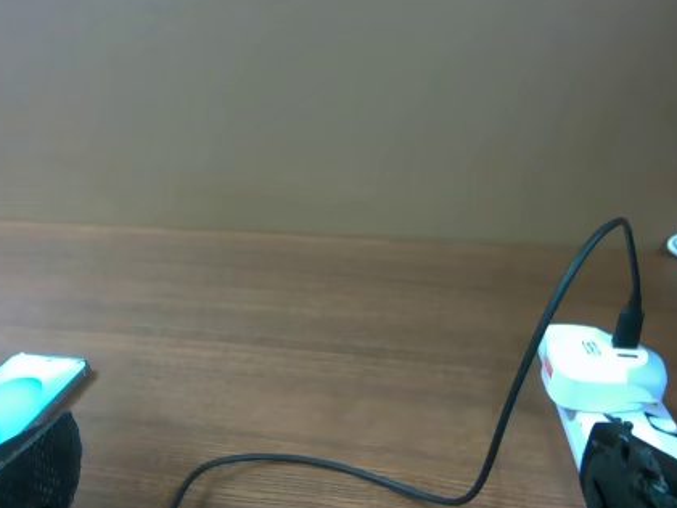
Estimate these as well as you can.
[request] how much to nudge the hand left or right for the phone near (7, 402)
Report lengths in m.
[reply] left by 0.230 m
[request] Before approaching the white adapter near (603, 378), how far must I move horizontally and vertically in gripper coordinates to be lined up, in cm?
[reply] right by 16.7 cm, down by 13.3 cm
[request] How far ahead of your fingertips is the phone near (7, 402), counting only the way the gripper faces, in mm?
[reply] 214 mm
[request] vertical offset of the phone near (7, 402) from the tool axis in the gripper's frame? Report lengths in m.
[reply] down by 0.175 m
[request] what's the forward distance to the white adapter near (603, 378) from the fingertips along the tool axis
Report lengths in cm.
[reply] 19.0 cm
